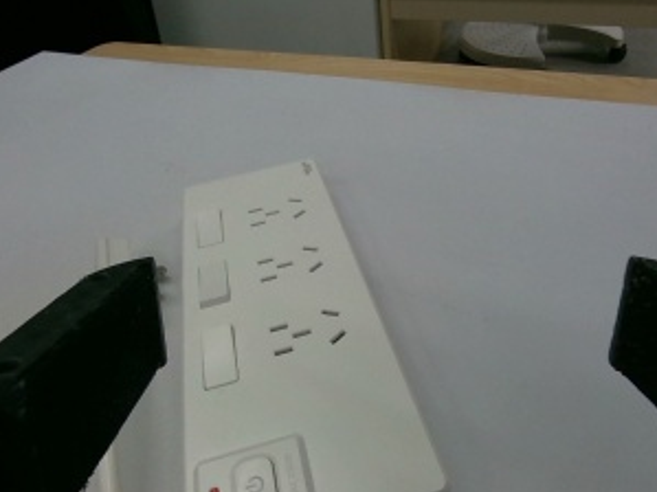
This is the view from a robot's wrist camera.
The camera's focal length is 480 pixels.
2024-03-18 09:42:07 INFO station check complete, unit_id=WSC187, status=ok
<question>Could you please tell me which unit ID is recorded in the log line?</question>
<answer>The unit ID recorded in the log line is WSC187.</answer>
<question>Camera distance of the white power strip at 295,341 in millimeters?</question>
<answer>200</answer>
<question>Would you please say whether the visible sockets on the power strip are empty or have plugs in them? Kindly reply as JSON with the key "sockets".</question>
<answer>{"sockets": "empty"}</answer>
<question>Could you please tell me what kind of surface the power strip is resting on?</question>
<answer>The power strip is resting on a pale, flat tabletop.</answer>
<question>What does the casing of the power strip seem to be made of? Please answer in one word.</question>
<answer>Plastic</answer>
